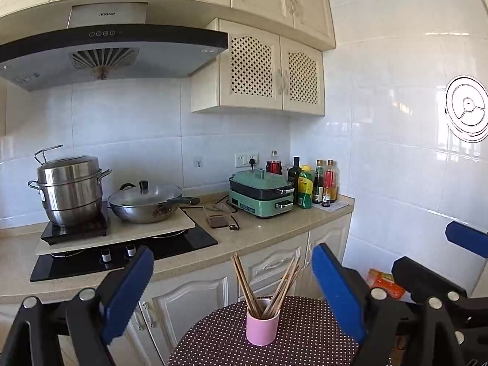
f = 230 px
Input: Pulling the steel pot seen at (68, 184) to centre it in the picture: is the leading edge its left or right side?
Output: right
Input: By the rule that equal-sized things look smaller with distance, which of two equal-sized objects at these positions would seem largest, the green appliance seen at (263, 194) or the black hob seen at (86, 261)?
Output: the black hob
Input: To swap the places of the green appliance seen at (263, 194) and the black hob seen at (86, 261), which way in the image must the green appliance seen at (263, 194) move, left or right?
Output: left
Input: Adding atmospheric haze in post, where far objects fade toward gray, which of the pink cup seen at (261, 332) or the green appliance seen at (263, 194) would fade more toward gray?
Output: the green appliance
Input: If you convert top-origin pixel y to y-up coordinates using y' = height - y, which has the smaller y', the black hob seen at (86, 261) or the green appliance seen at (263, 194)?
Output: the black hob
